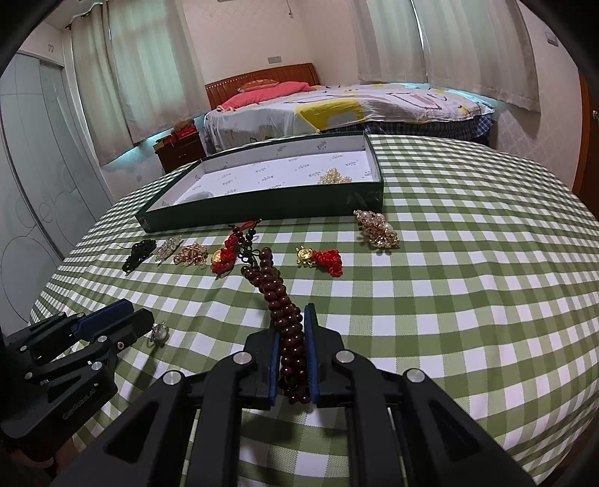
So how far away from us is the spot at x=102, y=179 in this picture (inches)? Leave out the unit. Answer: 70.5
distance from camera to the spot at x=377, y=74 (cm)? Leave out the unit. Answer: 145.5
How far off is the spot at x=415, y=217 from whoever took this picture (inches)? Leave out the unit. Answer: 7.7
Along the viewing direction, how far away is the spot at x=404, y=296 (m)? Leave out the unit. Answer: 0.139
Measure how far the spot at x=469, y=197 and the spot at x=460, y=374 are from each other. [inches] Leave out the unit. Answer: 8.3
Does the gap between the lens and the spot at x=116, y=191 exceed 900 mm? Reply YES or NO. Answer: YES
